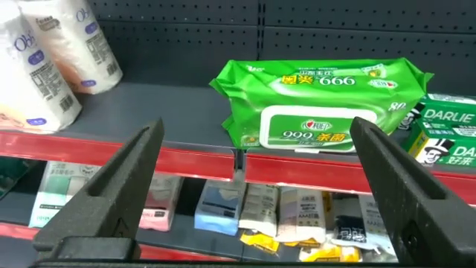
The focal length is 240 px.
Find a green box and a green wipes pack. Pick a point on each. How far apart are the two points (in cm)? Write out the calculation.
Green box: pixel (446, 134), depth ≈ 27.2 cm
Green wipes pack: pixel (323, 104), depth ≈ 25.2 cm
Gap across the image ≈ 15.0 cm
Depth gap = 27.2 - 25.2 = 2.0 cm
Total distance = sqrt(gap across the image^2 + depth gap^2) = sqrt(15.0^2 + 2.0^2) = 15.1 cm
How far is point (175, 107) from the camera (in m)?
0.39
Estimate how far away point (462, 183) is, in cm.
29.6
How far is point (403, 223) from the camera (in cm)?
8.6
